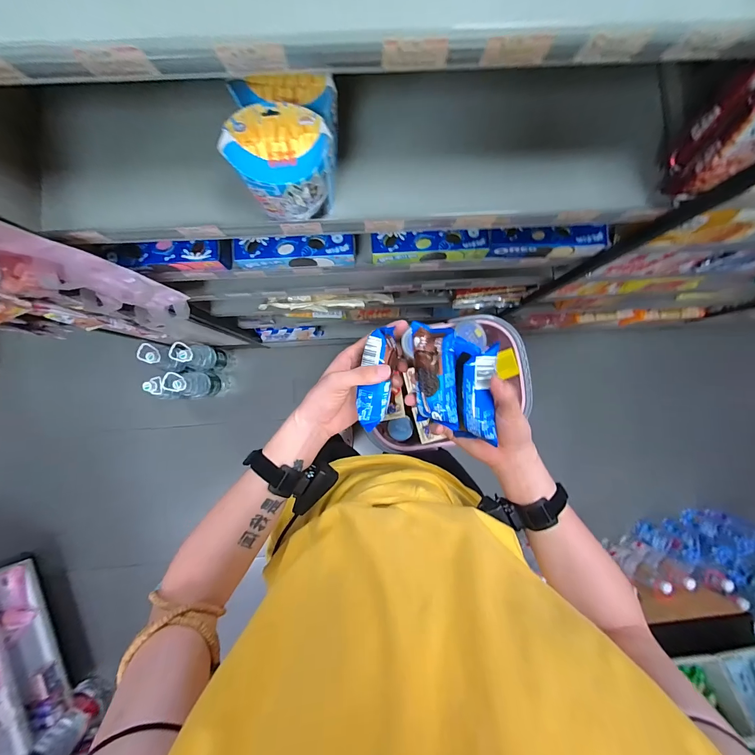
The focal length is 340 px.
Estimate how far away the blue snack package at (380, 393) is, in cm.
40.2
